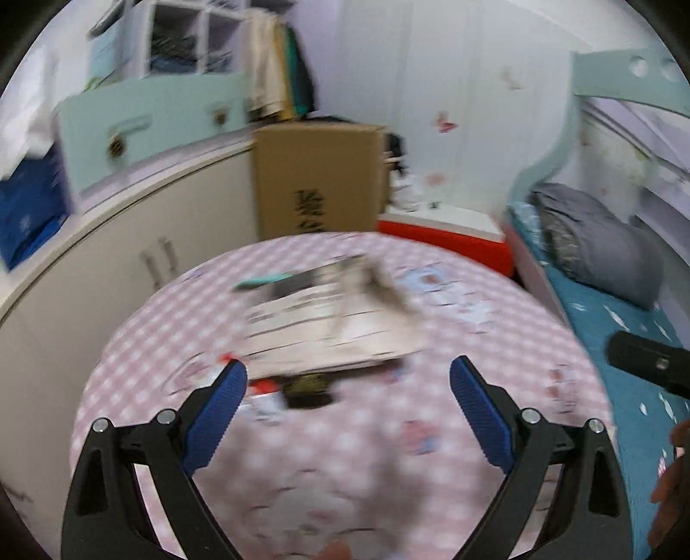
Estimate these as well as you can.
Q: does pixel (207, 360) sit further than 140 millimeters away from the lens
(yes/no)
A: yes
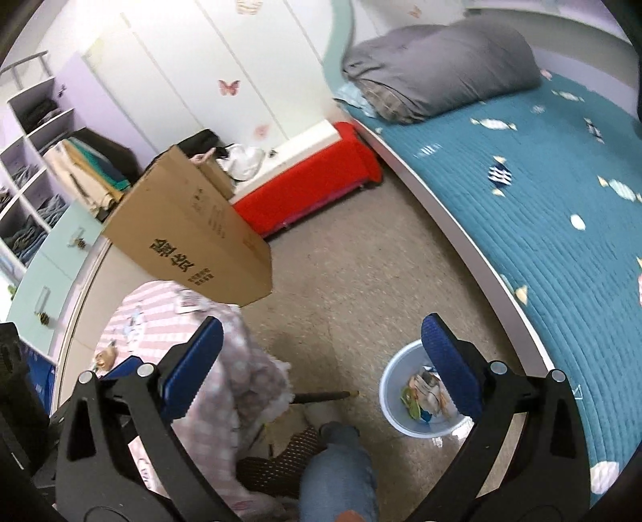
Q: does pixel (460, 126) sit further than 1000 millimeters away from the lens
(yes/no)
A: no
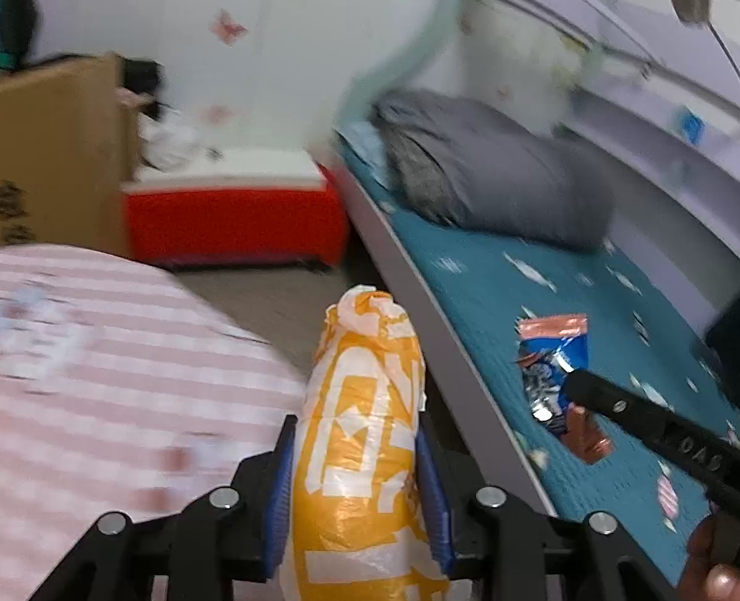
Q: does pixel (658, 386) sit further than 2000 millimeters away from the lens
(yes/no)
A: no
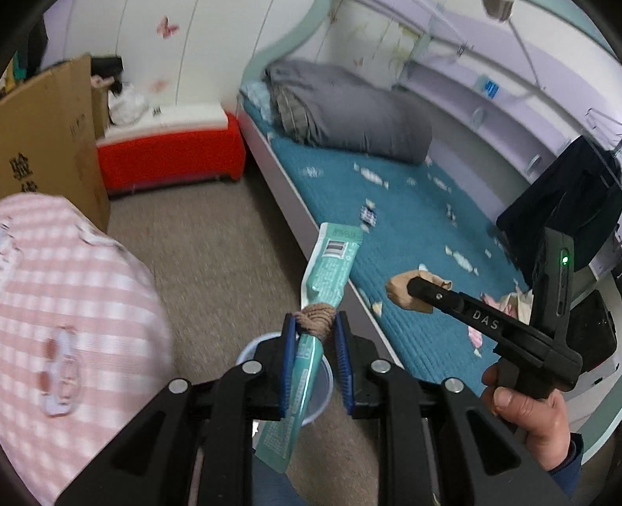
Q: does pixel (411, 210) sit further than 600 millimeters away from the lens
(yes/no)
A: yes
